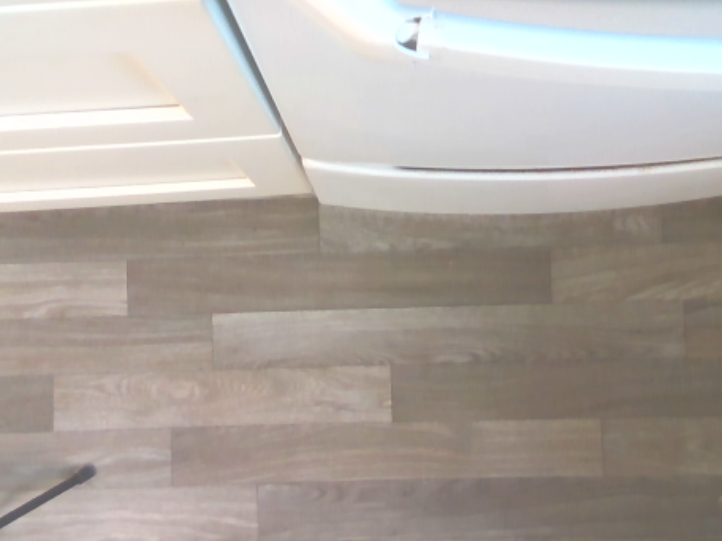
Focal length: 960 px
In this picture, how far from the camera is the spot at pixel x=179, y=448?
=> around 114.5 centimetres
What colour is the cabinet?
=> White or cream
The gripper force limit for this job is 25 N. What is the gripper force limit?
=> The gripper force limit is 25 N.
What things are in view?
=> A wood-look plank floor, a pale panelled cabinet, a white appliance and the tip of a thin dark rod.
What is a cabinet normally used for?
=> Storing household items
